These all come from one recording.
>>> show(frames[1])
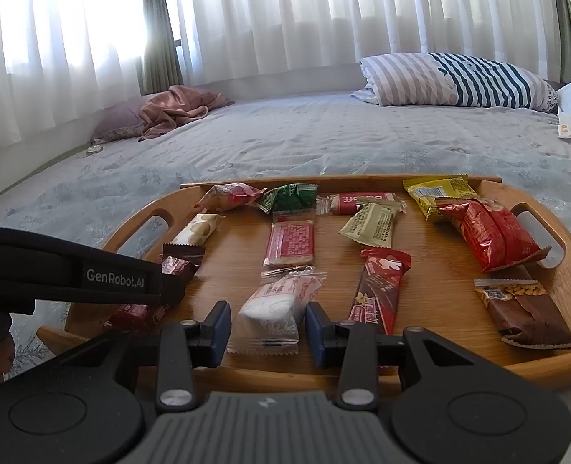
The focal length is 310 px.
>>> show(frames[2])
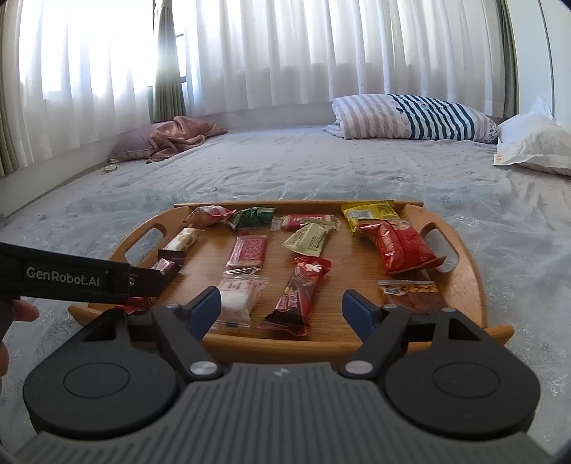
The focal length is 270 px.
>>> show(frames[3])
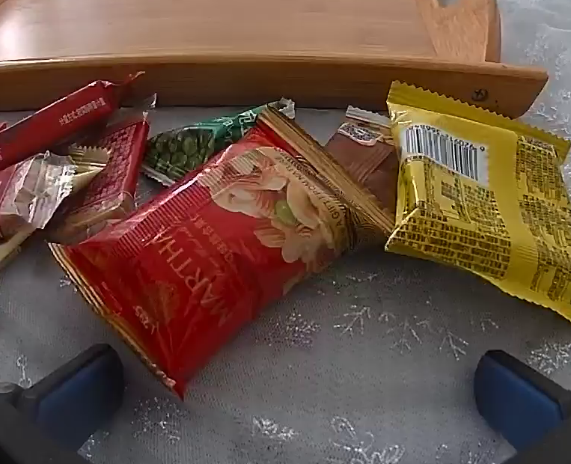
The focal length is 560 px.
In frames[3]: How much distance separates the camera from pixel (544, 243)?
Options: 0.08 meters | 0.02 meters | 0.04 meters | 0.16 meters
0.16 meters
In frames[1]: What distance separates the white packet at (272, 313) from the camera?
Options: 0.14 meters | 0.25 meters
0.14 meters
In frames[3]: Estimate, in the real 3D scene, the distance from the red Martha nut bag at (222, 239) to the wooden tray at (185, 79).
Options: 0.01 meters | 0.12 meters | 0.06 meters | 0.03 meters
0.12 meters
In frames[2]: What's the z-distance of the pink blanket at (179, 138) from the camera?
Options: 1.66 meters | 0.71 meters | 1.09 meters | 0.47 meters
1.09 meters
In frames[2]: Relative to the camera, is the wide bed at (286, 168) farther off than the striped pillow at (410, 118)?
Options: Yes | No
No
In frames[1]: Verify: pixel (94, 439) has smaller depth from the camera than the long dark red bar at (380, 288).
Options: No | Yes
Yes
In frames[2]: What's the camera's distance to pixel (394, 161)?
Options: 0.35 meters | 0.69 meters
0.69 meters
